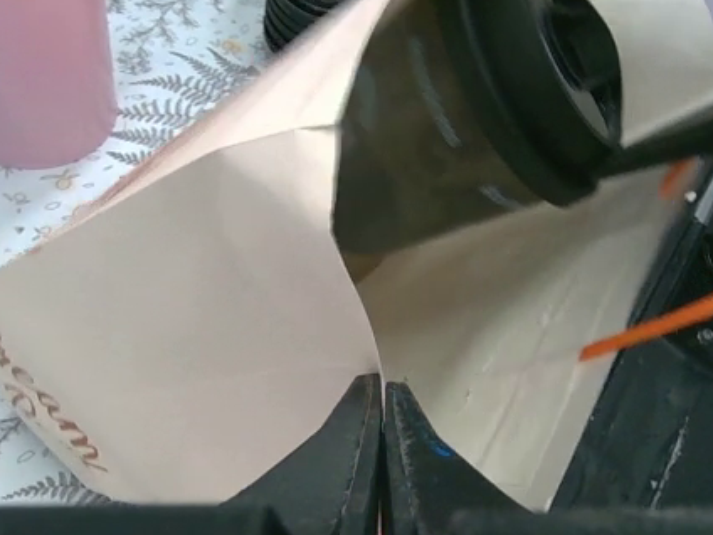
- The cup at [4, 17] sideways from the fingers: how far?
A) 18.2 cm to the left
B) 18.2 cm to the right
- A) 18.2 cm to the left
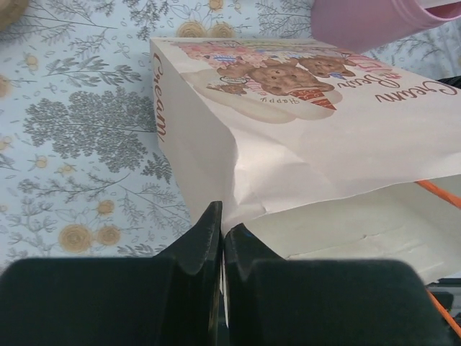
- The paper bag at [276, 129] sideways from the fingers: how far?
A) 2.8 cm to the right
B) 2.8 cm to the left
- A) 2.8 cm to the right
